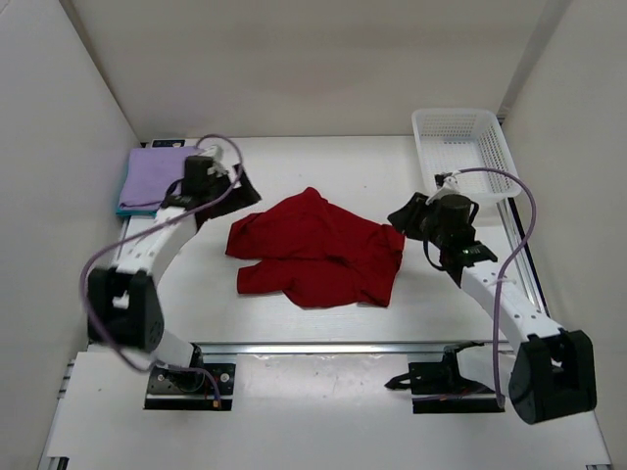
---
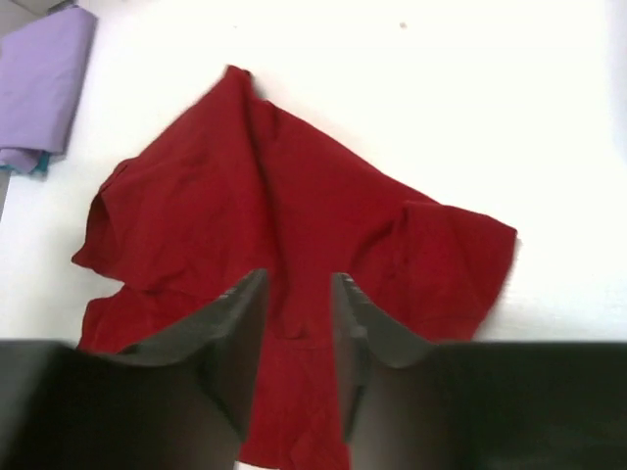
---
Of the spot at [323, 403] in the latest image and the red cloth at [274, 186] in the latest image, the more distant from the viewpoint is the red cloth at [274, 186] in the latest image.
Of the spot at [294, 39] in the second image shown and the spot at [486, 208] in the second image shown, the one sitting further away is the spot at [294, 39] in the second image shown.
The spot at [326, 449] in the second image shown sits 29.2 cm from the camera.
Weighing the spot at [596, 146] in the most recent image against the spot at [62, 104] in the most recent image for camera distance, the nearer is the spot at [596, 146] in the most recent image.
